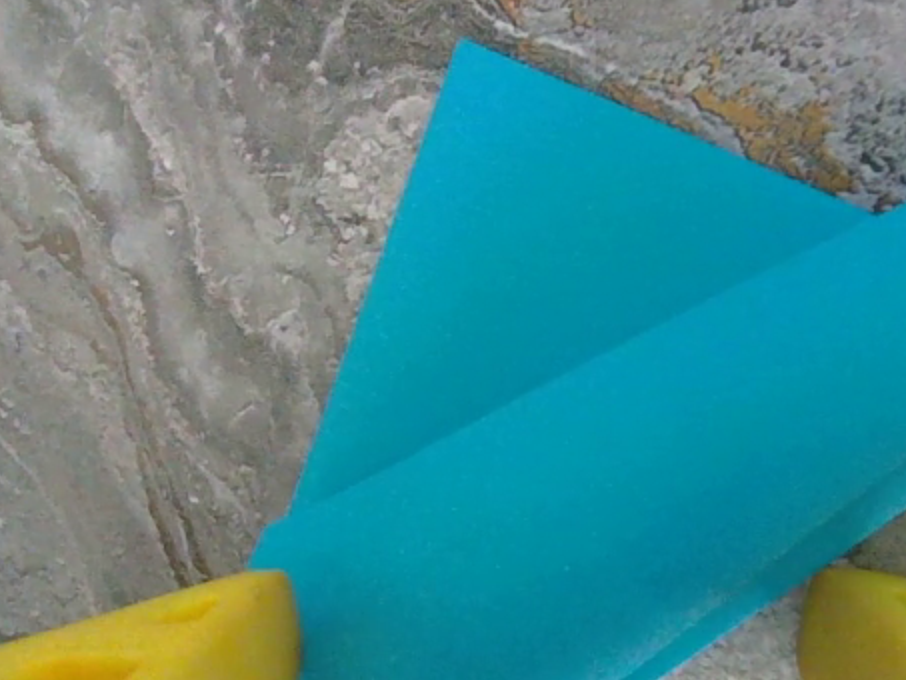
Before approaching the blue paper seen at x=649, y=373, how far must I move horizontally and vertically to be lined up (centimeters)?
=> right: 1.0 and up: 2.9
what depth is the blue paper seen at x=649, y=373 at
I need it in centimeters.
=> 8.5
